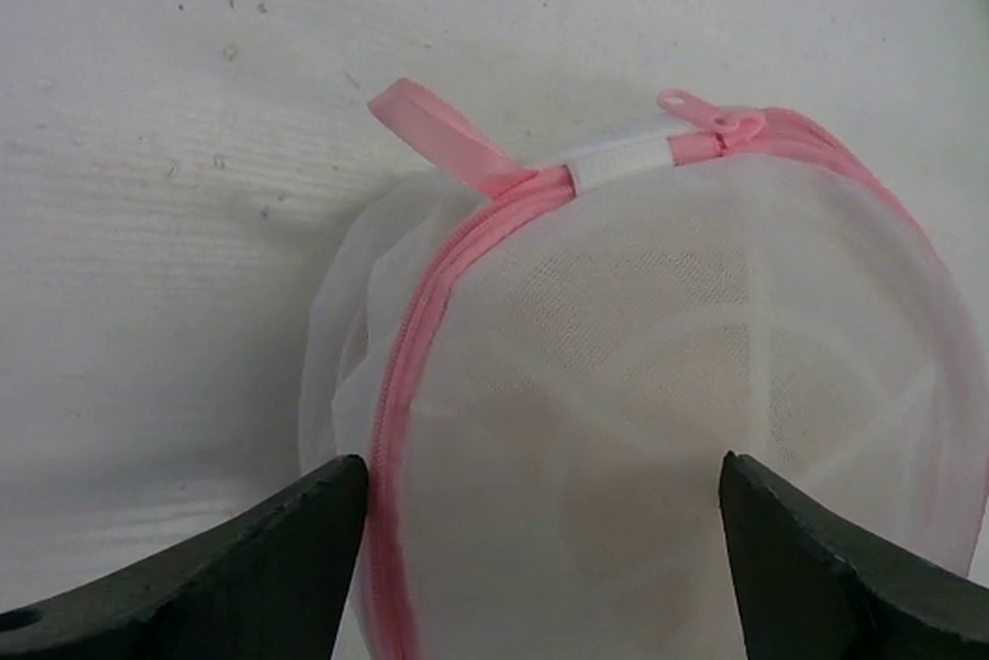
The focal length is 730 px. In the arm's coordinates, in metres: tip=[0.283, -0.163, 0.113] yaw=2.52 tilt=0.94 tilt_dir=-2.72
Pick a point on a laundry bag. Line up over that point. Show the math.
Laundry bag: pixel (731, 358)
Spot straight below the gripper: (553, 464)
Error right in the image ≈ 0.035 m
Error up in the image ≈ 0.021 m
Image right, in the arm's axes = (cos(yaw), sin(yaw)) = (cos(2.52), sin(2.52)) = (-0.813, 0.582)
Image up, in the arm's axes = (-sin(yaw), cos(yaw)) = (-0.582, -0.813)
Move = error right · image right + error up · image up = 0.035 · (-0.813, 0.582) + 0.021 · (-0.582, -0.813) = (-0.041, 0.003) m
Goal = tip + move = (0.283, -0.163) + (-0.041, 0.003) = (0.242, -0.160) m
Length of the move = √((-0.041)² + 0.003²) = 0.041 m
Already lined up (within 0.02 m)? 0.041 ≥ 0.02, so no
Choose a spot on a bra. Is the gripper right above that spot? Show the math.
Bra: pixel (638, 516)
Spot straight below the gripper: (553, 464)
Error right in the image ≈ 0.015 m
Error up in the image ≈ -0.012 m
Image right, in the arm's axes = (cos(yaw), sin(yaw)) = (cos(2.52), sin(2.52)) = (-0.813, 0.582)
Image up, in the arm's axes = (-sin(yaw), cos(yaw)) = (-0.582, -0.813)
Move = error right · image right + error up · image up = 0.015 · (-0.813, 0.582) + (-0.012) · (-0.582, -0.813) = (-0.005, 0.018) m
Goal = tip + move = (0.283, -0.163) + (-0.005, 0.018) = (0.278, -0.145) m
Length of the move = √((-0.005)² + 0.018²) = 0.019 m
Lined up (within 0.02 m)? 0.019 < 0.02, so yes
